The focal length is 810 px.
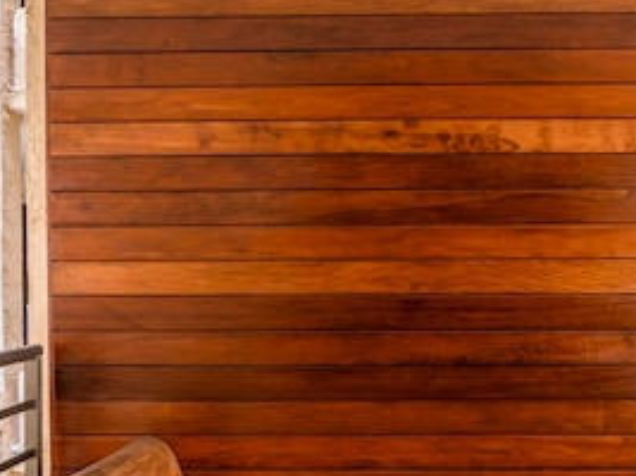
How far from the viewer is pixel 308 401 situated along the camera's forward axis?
2.69m

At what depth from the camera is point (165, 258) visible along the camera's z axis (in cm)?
276

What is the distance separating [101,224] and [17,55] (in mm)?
3741

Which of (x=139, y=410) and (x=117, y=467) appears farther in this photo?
(x=139, y=410)

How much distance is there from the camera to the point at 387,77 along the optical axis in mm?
2677

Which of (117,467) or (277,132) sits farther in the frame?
(277,132)

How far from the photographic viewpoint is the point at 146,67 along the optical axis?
2.80 meters

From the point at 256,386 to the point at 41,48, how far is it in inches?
52.1

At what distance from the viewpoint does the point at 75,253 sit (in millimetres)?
2825

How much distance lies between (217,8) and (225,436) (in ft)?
4.64

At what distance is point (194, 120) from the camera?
2757 mm

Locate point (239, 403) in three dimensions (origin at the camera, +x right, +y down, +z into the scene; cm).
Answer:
(-25, 55, 272)

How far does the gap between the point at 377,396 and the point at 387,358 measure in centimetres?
13

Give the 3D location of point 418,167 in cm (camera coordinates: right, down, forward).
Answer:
(33, -23, 264)

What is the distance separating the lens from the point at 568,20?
2.60 meters

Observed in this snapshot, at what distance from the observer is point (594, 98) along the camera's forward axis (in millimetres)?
2567

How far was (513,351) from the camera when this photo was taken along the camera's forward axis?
257 cm

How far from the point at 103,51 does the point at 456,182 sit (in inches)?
48.8

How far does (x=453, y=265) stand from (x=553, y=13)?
0.89 m

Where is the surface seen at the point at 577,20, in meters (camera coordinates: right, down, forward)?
(0.85, -0.71, 2.60)
